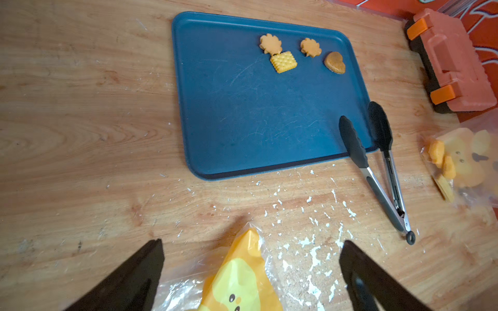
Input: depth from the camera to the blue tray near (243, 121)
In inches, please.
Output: That's 11.2 in.
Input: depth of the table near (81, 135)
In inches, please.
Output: That's 8.6 in.
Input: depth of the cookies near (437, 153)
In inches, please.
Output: That's 15.0 in.
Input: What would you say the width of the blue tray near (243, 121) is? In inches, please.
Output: Something like 10.7 in.
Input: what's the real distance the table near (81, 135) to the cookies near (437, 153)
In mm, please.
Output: roughly 642 mm
